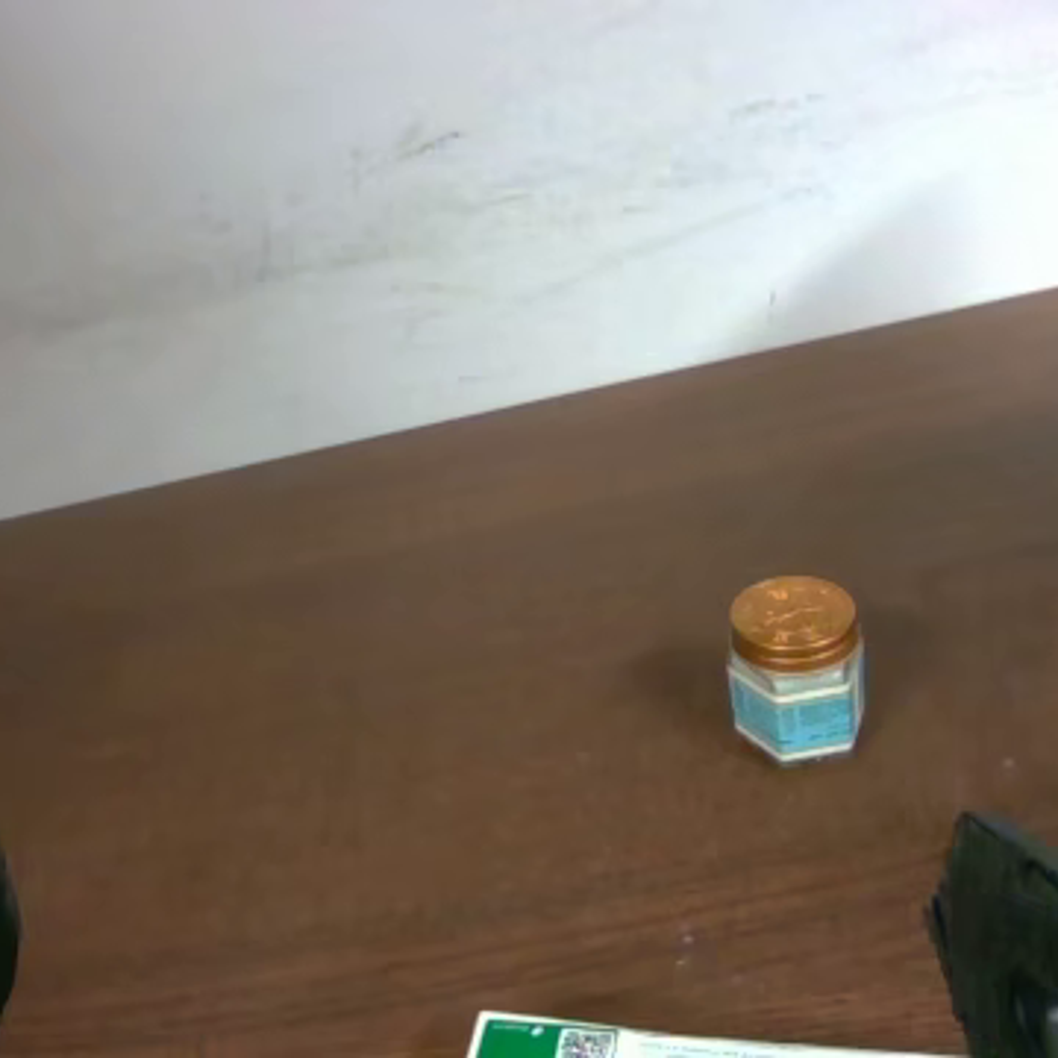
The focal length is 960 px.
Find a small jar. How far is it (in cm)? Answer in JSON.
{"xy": [797, 689], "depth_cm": 30.0}
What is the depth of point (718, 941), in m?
0.27
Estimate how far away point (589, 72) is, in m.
0.53
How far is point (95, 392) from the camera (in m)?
0.62
